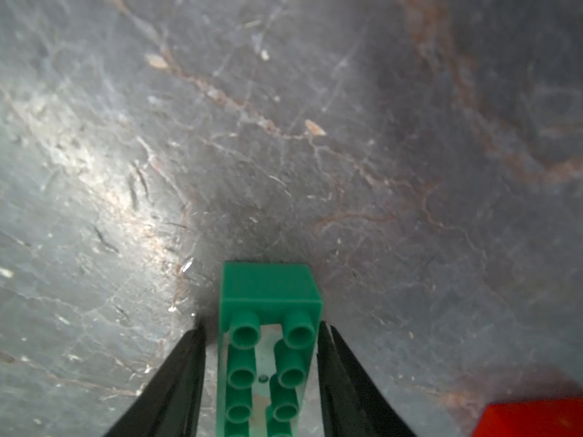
Query: In comparison with the green brick at (267, 341), is the red brick at (540, 418) positioned left or right in the photo?
Result: right
Query: Toward the green brick at (267, 341), does the red brick at (540, 418) need to move up or down in the image?
Result: up
Query: What is the depth of the green brick at (267, 341) relative to the red brick at (540, 418), as seen from the camera: farther or closer?
Result: closer
